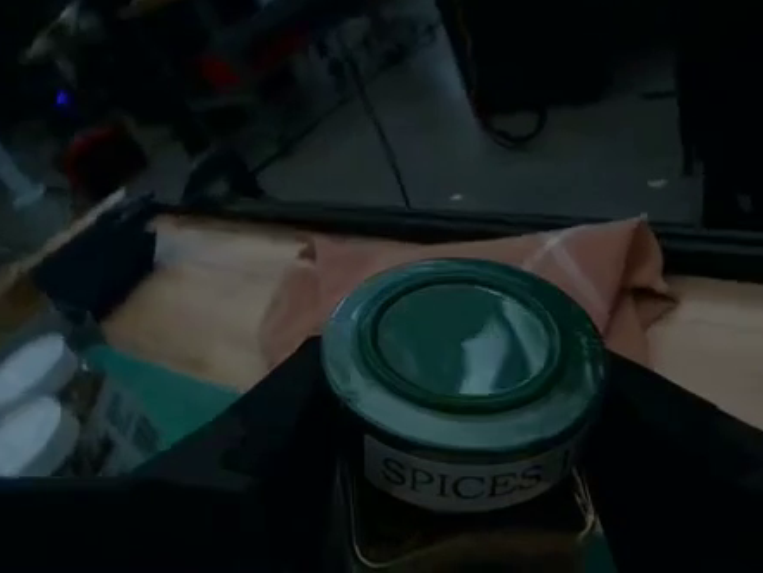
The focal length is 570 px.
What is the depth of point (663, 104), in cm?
207.3
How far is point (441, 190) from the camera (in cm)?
218.0
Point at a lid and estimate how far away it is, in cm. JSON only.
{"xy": [35, 371], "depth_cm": 27.4}
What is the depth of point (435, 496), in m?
0.077
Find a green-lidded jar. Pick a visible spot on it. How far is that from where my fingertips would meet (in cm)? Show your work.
Where the fingertips would meet: pixel (465, 361), depth ≈ 10.9 cm
Green-lidded jar: pixel (465, 351), depth ≈ 8.5 cm
Ahead = object depth - fingertip depth = 8.5 - 10.9 = -2.4 cm
Right of the fingertips ≈ -0.2 cm
Down from the fingertips ≈ -0.5 cm
Distance = √(ahead² + right² + down²) = √((-2.4)² + (-0.2)² + (-0.5)²) = 2.5 cm
